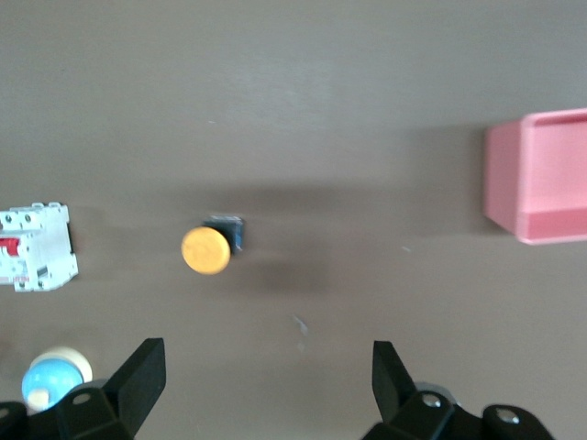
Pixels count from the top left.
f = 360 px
<question>How far forward until the jaws are level with the box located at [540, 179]? Round it.</question>
<answer>0.21 m.</answer>
<question>Please report the distance between the fingertips and the button. Round it.</question>
<answer>0.15 m.</answer>
<question>up/down in my cam frame to face the box</question>
<answer>Up.</answer>
<question>Which side of the fingers is the box on, and how far over? Round it.</question>
<answer>Right 0.27 m.</answer>
